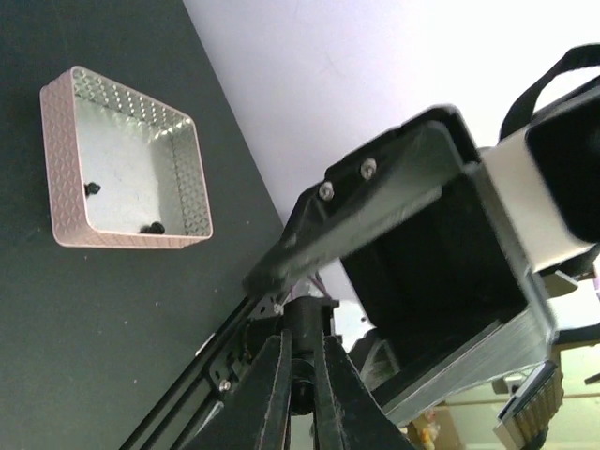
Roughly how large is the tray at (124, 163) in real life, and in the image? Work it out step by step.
True size ~ 18.2 cm
Opposite edges: (118, 83), (134, 247)
Size in pixels = sqrt((134 - 118)**2 + (247 - 83)**2) = 165 px
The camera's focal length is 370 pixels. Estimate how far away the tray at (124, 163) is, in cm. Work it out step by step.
Depth = focal length * true size / size in pixels = 370 * 18.2 / 165 = 40.8 cm
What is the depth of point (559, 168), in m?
0.11
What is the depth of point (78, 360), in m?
0.33
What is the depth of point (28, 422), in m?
0.29
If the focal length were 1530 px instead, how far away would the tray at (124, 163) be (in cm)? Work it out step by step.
Depth = focal length * true size / size in pixels = 1530 * 18.2 / 165 = 168.8 cm
